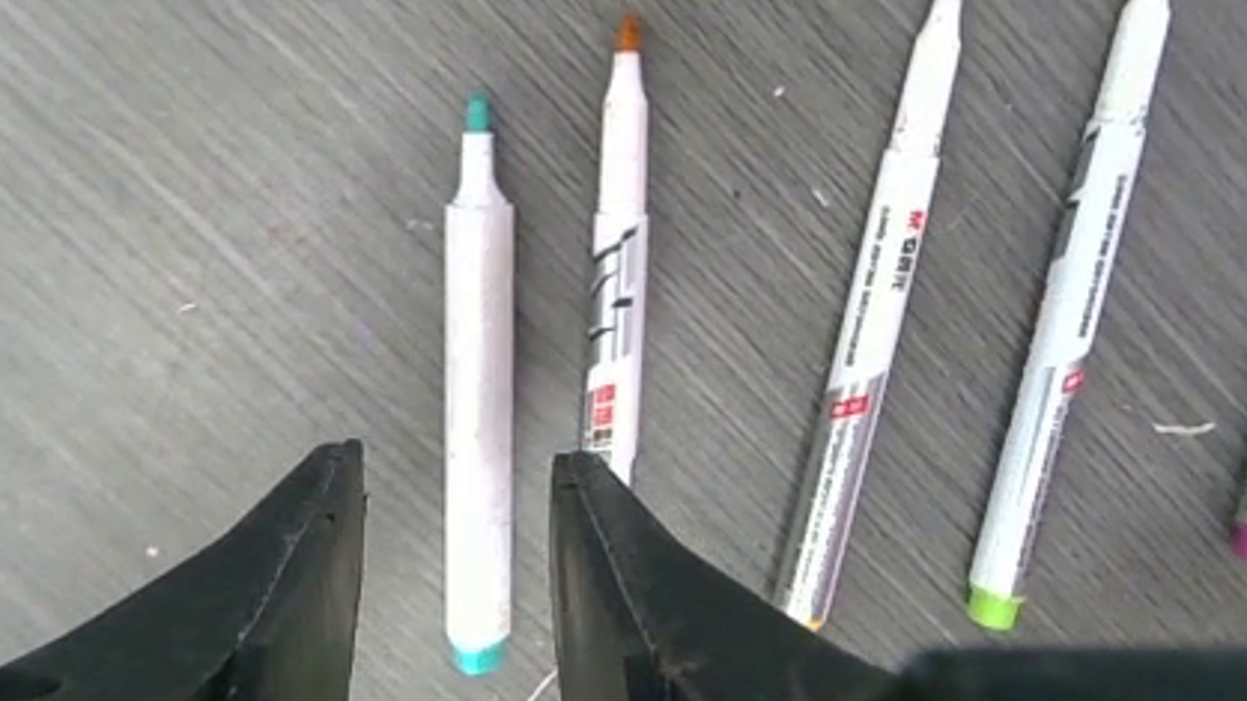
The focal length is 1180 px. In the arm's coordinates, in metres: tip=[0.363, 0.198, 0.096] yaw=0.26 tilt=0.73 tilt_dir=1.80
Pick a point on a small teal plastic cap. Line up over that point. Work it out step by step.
Small teal plastic cap: pixel (481, 660)
Going straight down, the gripper lands at: (449, 370)
Gap right in the image: about 0.006 m
Gap up in the image: about -0.059 m
Image right, in the arm's axes = (cos(yaw), sin(yaw)) = (cos(0.26), sin(0.26)) = (0.966, 0.257)
Image up, in the arm's axes = (-sin(yaw), cos(yaw)) = (-0.257, 0.966)
Move = gap right * image right + gap up * image up = 0.006 * (0.966, 0.257) + (-0.059) * (-0.257, 0.966) = (0.021, -0.055) m
New position = tip + move = (0.363, 0.198) + (0.021, -0.055) = (0.384, 0.143) m
Distance to move = sqrt(0.021^2 + (-0.055)^2) = 0.059 m
Lined up to begin with (within 0.02 m)? 0.059 >= 0.02, so no
